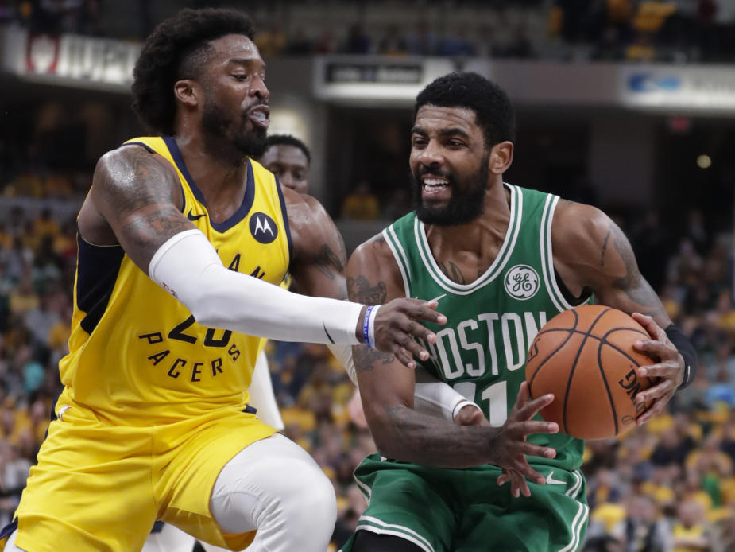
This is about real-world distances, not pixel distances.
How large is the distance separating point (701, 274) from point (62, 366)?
12.6 metres

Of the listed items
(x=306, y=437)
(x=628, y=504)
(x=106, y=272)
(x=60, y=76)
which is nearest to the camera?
(x=106, y=272)

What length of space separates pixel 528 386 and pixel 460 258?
2.28ft

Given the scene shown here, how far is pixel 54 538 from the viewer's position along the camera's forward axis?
10.3ft

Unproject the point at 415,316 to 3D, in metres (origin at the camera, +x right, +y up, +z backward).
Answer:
(0.13, -0.11, -2.66)

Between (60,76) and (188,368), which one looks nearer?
(188,368)

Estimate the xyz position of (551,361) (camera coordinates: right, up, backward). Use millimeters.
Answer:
(556, -258, -3105)

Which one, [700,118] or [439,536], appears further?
[700,118]

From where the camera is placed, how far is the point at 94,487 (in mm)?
3231

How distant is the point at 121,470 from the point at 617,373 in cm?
157

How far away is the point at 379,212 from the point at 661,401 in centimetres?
1474

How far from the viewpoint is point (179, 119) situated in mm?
3600

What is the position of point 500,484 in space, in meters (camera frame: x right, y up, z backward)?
(0.41, -0.64, -3.16)

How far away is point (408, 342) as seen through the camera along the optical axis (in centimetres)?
264

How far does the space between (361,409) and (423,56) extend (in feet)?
44.1

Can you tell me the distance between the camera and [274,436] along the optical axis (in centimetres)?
333

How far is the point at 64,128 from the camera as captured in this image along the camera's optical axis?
19851 mm

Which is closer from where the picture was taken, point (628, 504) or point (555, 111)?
point (628, 504)

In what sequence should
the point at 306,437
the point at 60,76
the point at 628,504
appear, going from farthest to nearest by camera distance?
1. the point at 60,76
2. the point at 306,437
3. the point at 628,504

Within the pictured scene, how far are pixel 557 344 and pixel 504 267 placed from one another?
1.64ft

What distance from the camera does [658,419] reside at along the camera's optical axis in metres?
11.0

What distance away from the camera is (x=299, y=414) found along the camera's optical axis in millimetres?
10954

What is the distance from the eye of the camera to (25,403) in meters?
11.4
